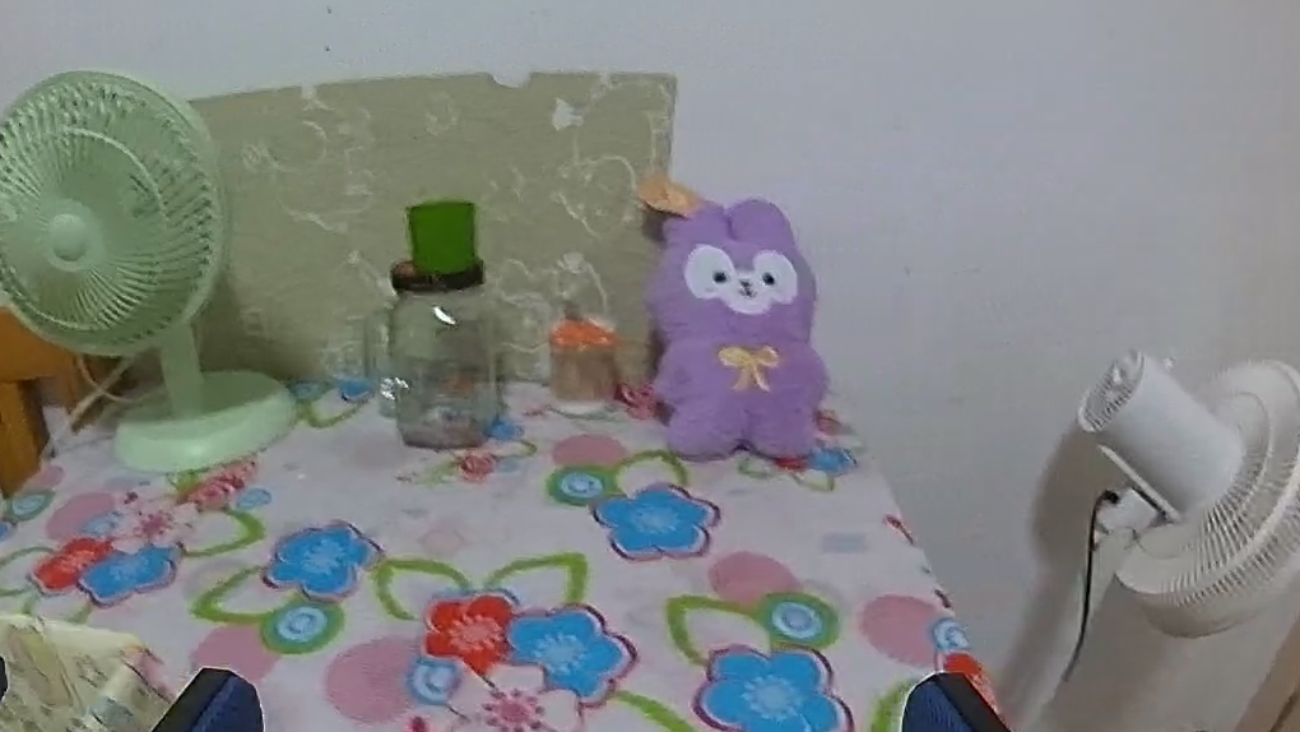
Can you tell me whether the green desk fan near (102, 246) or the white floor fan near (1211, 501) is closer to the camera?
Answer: the green desk fan
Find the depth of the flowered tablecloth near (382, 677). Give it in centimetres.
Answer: 38.7 cm
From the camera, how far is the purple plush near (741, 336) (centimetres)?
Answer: 58.0 cm
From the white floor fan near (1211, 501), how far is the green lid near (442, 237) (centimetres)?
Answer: 69.9 cm
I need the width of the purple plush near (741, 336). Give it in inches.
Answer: 4.9 in
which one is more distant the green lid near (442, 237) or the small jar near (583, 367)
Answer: the small jar
